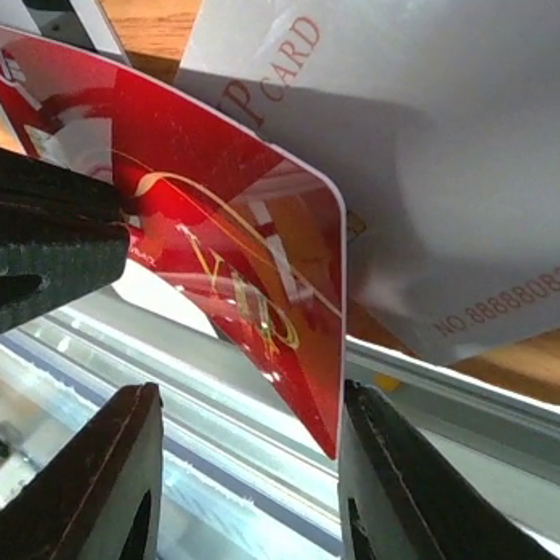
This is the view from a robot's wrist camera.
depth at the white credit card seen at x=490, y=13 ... 5 centimetres
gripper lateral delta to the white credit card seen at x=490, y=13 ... Right 2 centimetres
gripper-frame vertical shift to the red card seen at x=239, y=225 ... Up 3 centimetres
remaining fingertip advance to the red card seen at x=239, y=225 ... 1 centimetre
